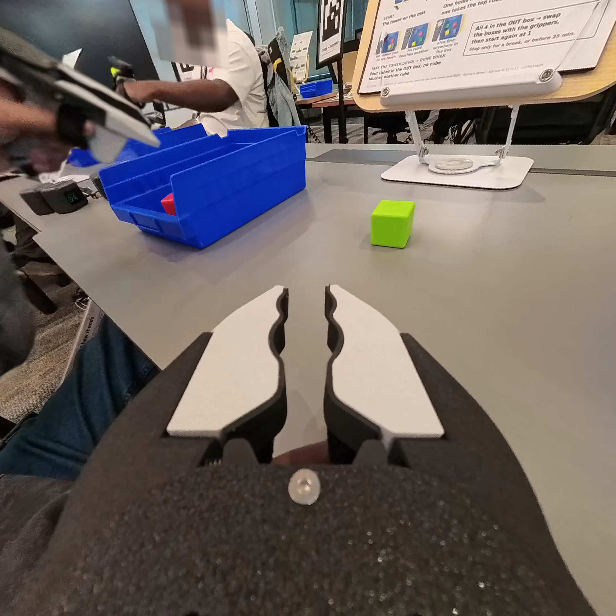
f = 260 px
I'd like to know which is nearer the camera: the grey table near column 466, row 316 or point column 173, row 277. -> The grey table near column 466, row 316
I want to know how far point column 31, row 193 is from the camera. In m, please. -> Approximately 0.633 meters
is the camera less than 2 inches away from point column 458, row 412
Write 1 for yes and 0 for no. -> 0
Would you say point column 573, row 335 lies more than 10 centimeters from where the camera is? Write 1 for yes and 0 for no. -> 1
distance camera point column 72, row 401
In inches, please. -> Approximately 12.4 inches
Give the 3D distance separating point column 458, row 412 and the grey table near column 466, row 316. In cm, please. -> Approximately 17.9 centimeters
